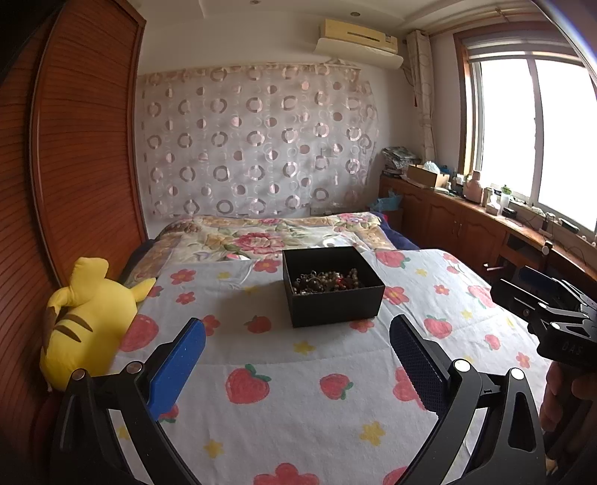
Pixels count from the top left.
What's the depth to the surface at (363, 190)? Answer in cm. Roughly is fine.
Looks like 224 centimeters.
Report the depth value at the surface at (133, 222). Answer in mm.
Roughly 1005 millimeters from the viewpoint.
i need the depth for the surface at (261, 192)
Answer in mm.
2096 millimeters or so.
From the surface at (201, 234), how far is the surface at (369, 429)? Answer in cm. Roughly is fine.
About 121 centimeters apart.
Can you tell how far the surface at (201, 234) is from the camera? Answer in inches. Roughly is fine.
Approximately 46 inches.
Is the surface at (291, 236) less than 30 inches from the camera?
No
